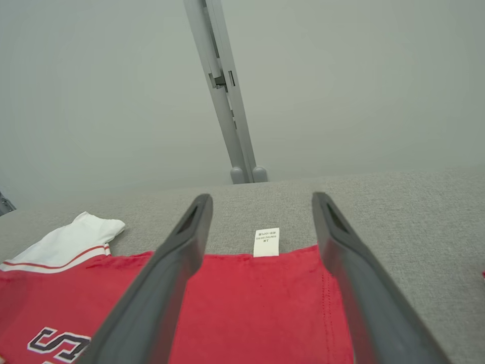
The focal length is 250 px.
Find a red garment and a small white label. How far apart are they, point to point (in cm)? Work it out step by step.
Red garment: at (262, 316), depth ≈ 21.1 cm
Small white label: at (267, 236), depth ≈ 27.6 cm
Offset across the image ≈ 5.4 cm
Depth offset = 27.6 − 21.1 = 6.5 cm
Distance = √(offset across the image² + depth offset²) = √(5.4² + 6.5²) = 8.5 cm
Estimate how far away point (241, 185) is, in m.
0.425
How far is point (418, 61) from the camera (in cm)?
52.3
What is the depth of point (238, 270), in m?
0.254
